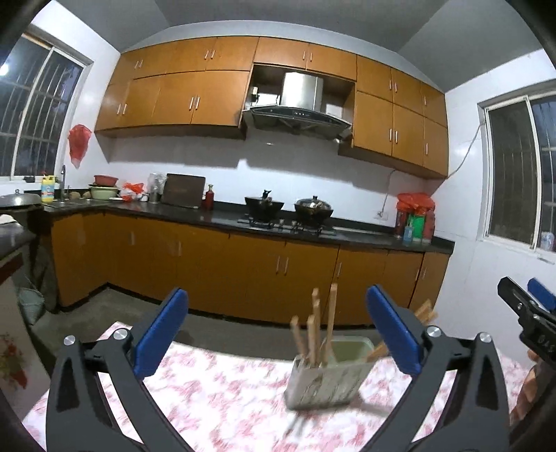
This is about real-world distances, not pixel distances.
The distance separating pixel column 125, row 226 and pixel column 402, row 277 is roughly 2303 mm.
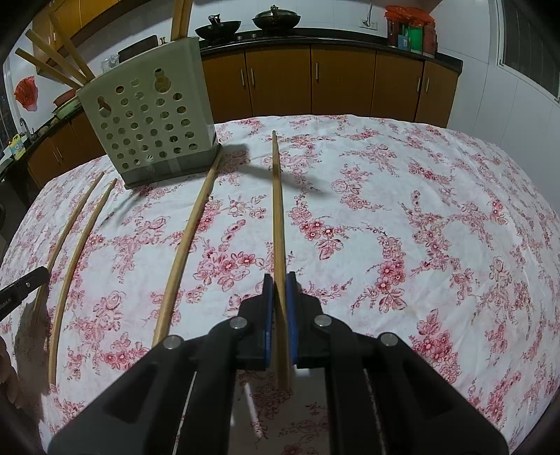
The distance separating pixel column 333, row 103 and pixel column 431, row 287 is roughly 1406 mm.
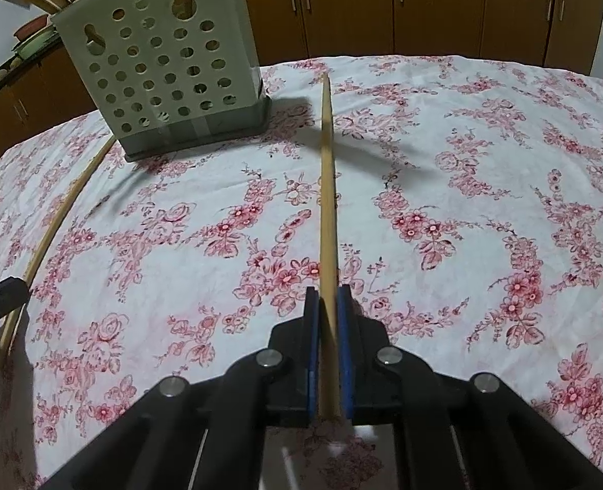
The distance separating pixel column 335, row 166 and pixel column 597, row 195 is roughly 187 mm.
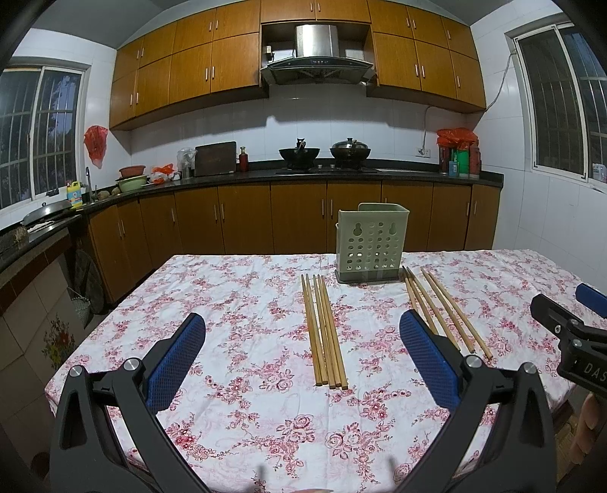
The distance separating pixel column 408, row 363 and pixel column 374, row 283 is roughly 212 mm.
